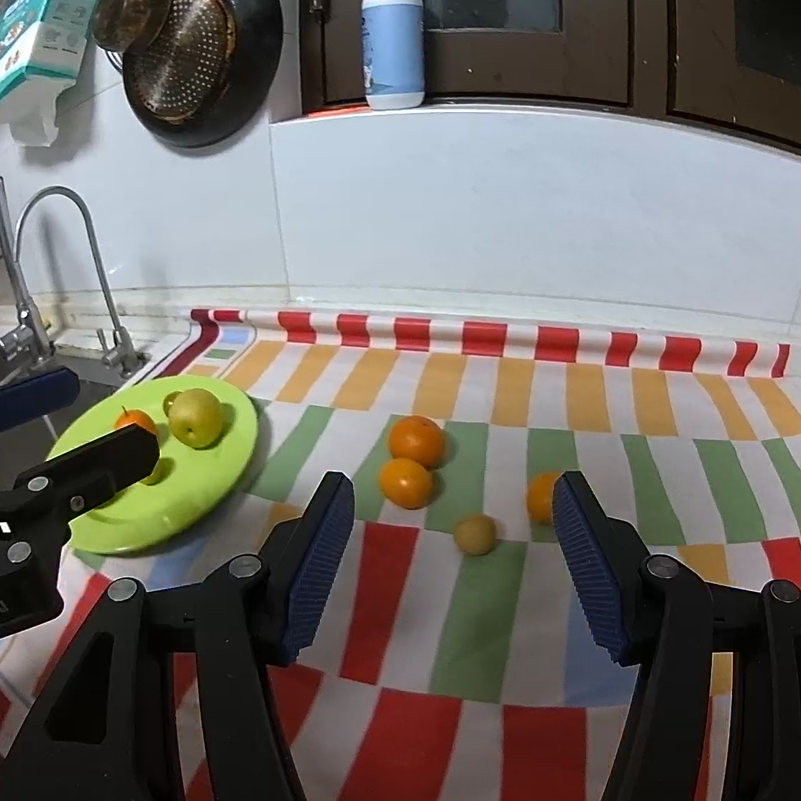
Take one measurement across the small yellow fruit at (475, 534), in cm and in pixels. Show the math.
Physical size ~ 2.7 cm
Opposite edges: (453, 539), (497, 531)
Apparent size = sqrt((497 - 453)**2 + (539 - 531)**2) = 45 px
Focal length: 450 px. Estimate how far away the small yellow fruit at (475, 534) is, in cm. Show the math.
Depth = focal length * physical size / apparent size = 450 * 2.7 / 45 = 27.0 cm
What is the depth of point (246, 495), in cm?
29.1
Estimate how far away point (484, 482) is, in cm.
31.0
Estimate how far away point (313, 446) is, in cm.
34.0
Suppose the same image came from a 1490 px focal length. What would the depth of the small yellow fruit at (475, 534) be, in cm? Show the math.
Depth = focal length * physical size / apparent size = 1490 * 2.7 / 45 = 89.4 cm
